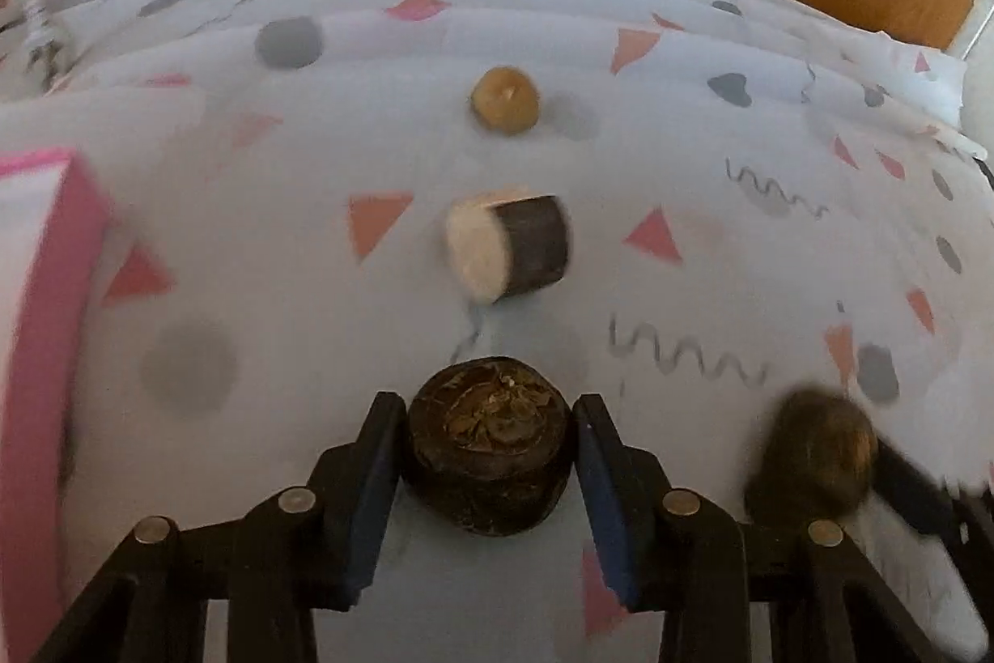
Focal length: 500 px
Prompt: With fingers that open to 0.012 meters, is the small tan round fruit located at (x=504, y=99) narrow enough for the gripper to close around it?
Response: No.

Prompt: How do I get the small tan round fruit located at (x=504, y=99) to the location of the dark brown round fruit located at (x=486, y=443)? Answer in camera directions: left/right, up/down, forward/back. (Unit: m) Count right and up and forward as positive.
Response: -0.007, -0.103, -0.083

